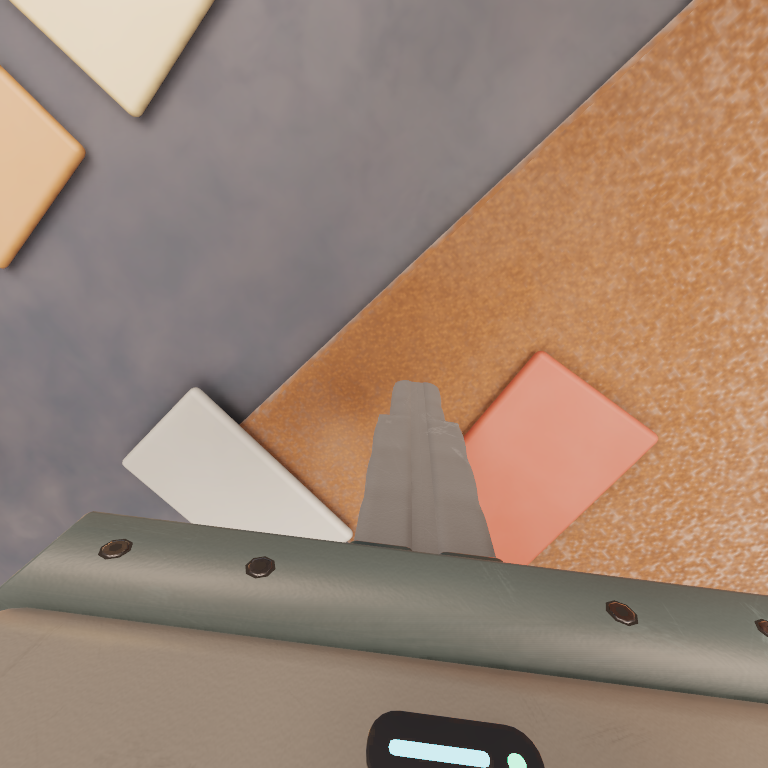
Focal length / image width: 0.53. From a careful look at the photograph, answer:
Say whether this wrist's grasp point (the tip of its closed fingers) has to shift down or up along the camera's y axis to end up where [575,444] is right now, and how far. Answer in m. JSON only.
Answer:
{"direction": "down", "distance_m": 0.026}

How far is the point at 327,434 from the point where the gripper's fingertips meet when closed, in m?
0.079

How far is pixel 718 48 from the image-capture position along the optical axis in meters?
0.190

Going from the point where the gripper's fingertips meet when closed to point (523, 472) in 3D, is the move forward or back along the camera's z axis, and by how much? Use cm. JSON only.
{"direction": "forward", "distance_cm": 4.9}

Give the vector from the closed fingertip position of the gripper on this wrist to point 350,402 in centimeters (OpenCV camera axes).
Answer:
(-3.5, 0.1, 4.9)

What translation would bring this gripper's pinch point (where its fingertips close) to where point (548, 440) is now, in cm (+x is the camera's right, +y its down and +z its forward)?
(8.2, 2.3, 4.1)

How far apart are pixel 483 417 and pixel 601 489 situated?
3.42 inches

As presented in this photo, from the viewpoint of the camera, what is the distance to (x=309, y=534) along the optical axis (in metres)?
0.282

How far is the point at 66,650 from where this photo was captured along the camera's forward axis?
5.2 centimetres

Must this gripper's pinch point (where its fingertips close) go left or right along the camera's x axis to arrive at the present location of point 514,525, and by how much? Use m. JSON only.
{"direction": "right", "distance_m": 0.069}

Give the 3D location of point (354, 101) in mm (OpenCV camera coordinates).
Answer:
(-15, -144, 215)

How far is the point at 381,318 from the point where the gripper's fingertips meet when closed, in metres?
0.059

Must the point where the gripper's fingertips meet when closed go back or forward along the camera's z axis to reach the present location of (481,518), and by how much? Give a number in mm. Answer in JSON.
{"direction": "back", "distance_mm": 102}

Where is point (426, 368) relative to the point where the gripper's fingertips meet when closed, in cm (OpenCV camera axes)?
(1.0, -1.9, 3.9)

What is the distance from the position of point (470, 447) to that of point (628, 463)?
0.094 meters

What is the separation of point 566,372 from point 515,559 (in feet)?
0.426

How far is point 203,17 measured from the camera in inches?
8.10

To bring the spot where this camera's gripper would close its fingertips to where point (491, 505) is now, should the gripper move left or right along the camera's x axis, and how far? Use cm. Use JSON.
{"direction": "right", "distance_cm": 5.3}

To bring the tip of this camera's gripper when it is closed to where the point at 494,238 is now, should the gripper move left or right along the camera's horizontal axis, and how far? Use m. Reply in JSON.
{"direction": "right", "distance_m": 0.043}

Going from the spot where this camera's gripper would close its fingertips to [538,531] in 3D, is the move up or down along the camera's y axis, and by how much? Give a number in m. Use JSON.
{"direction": "down", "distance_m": 0.084}
